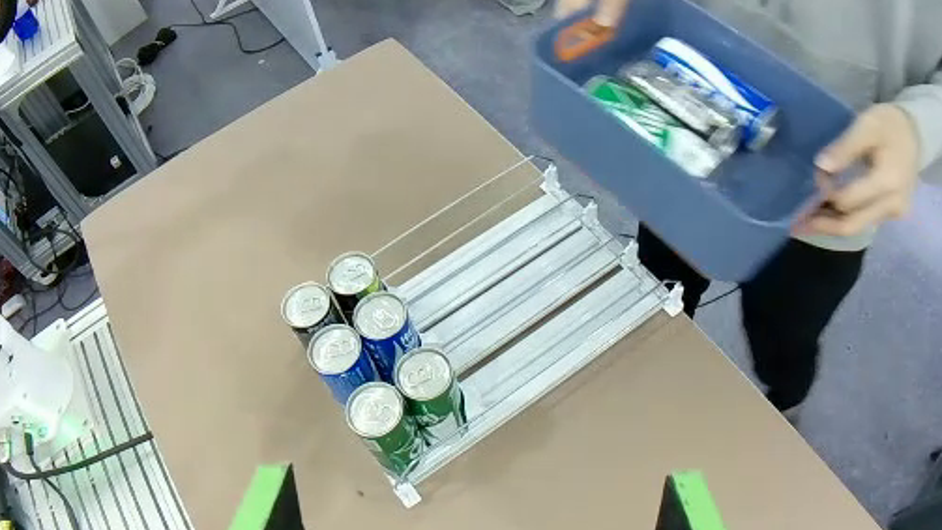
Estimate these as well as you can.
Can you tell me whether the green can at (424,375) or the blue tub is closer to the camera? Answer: The blue tub
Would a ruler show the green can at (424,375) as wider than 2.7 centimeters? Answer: Yes
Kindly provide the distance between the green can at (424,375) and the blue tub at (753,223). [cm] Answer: 30.6 centimeters
